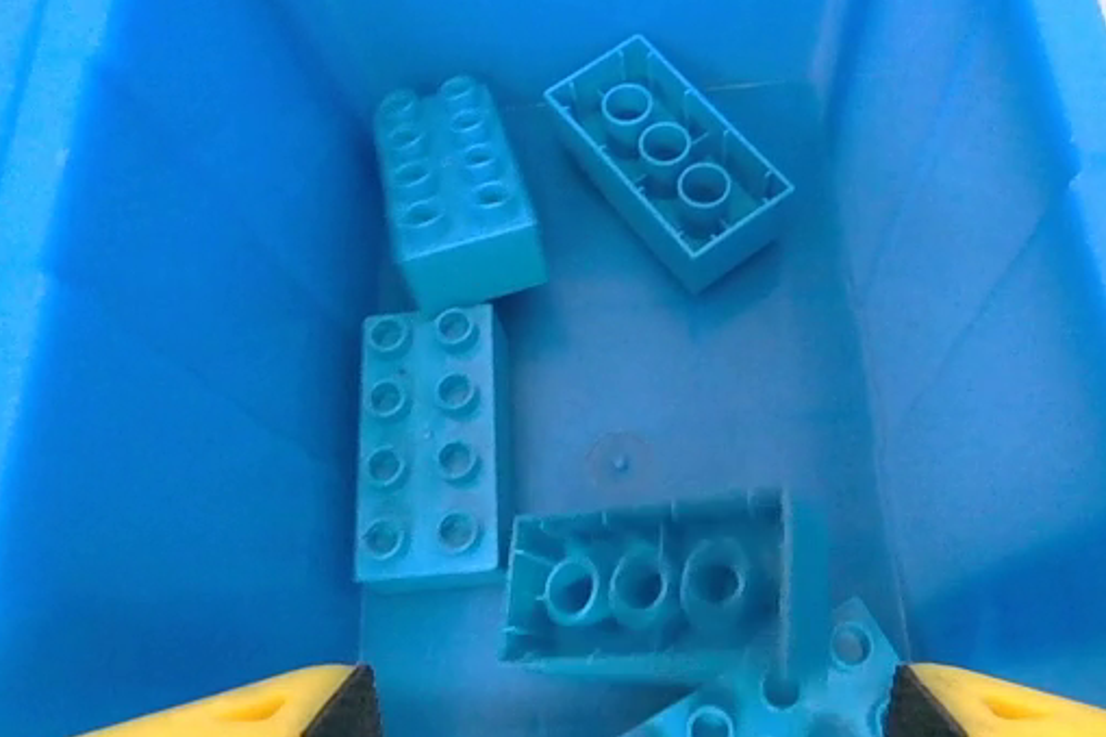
Is the light-blue studded plastic brick at (694, 190) narrow enough for the robot's fingers, which open to 0.02 m? (yes/no)
no
For moving the small blue lego at (659, 592) to the light-blue studded plastic brick at (694, 190), state the direction in the image: up or down.
up
